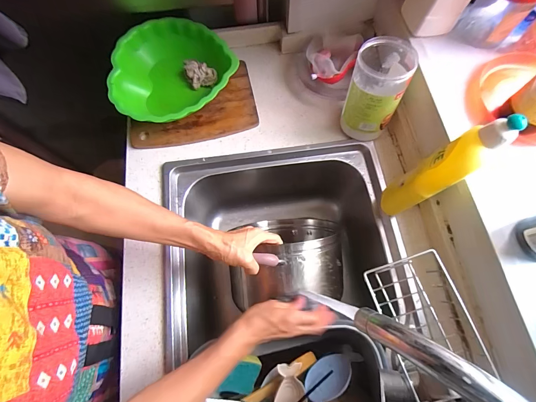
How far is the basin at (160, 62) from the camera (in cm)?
62.9
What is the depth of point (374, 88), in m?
0.513
